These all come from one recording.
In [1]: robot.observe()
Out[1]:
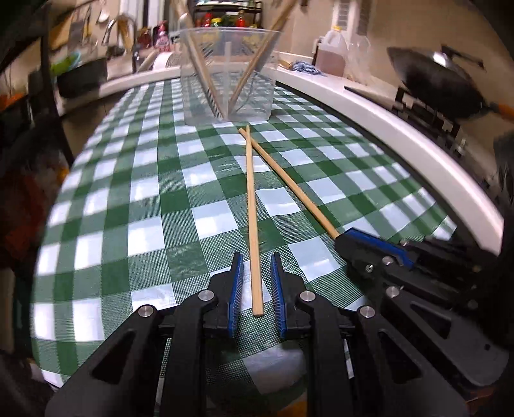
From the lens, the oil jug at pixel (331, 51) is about 58.9 cm away.
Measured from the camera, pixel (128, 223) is 14.0 cm away.
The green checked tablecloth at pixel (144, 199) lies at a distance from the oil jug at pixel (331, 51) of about 88.8 cm.
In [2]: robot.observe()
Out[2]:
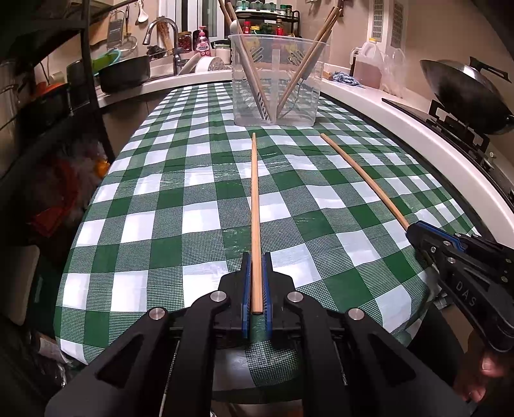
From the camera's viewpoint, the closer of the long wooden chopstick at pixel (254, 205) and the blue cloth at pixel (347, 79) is the long wooden chopstick.
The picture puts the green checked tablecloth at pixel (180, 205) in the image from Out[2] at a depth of 16.7 cm.
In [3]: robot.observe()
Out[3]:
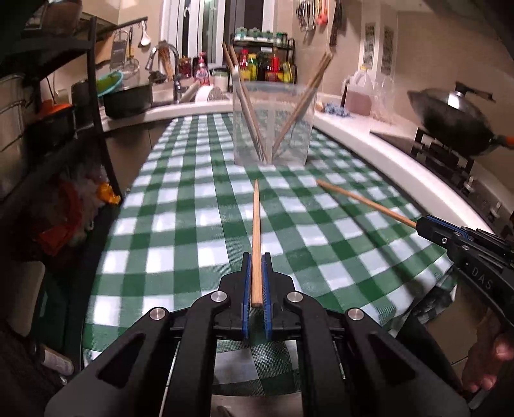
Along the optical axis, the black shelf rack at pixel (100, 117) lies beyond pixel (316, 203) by 31.6 cm.
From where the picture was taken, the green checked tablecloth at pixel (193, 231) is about 22.2 cm away.
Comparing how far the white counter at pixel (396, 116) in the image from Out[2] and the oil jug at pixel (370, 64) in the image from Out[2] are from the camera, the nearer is the white counter.
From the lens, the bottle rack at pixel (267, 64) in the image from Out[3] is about 99.5 cm away.
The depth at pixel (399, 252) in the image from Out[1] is 9.9 cm.
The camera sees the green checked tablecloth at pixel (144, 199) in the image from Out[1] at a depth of 16.1 cm.
